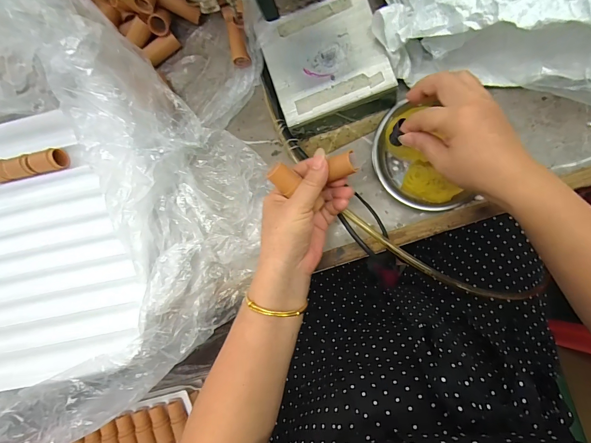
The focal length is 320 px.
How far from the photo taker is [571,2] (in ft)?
0.84

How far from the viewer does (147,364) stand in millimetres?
330

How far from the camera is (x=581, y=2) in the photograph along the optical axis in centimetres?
25.4

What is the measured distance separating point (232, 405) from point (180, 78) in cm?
38.4

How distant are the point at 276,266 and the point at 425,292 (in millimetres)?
259

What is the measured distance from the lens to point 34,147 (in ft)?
1.59

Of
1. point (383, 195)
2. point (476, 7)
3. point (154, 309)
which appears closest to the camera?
point (476, 7)

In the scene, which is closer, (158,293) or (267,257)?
(267,257)

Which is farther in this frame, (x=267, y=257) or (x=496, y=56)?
(x=496, y=56)

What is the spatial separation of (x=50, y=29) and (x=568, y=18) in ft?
1.42

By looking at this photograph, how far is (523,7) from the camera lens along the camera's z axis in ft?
0.87

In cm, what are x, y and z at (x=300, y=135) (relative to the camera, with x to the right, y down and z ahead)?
(0.8, -9.7, 38.2)

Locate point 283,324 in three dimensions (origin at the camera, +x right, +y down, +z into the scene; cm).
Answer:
(-0.9, 9.6, 29.4)

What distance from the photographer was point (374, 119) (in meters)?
0.39

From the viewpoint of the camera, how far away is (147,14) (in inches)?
15.93

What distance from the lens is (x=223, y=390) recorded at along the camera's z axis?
11.27 inches

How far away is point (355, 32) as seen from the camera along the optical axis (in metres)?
0.35

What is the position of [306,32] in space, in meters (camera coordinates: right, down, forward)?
(0.014, -0.198, 0.359)

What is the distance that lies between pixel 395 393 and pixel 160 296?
0.25 metres

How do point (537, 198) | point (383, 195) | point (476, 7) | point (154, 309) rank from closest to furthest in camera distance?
1. point (537, 198)
2. point (476, 7)
3. point (154, 309)
4. point (383, 195)

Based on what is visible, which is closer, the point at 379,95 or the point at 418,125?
the point at 418,125

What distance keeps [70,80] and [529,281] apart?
56.1 centimetres

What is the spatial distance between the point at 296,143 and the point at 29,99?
33.7 centimetres
